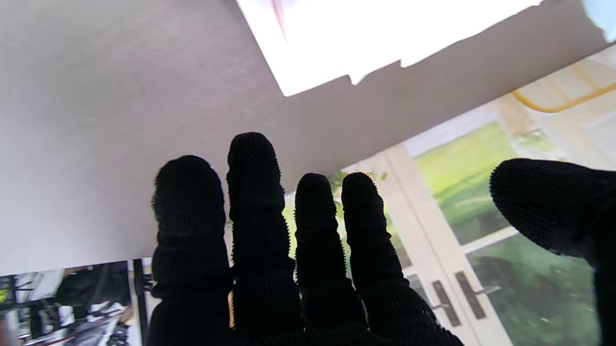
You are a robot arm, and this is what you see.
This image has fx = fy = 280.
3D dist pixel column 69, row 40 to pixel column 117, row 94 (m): 0.043
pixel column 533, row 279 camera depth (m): 0.407
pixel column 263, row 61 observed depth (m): 0.192
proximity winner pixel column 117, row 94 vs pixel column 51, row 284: pixel column 117, row 94
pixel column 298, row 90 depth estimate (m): 0.234
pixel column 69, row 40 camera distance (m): 0.132
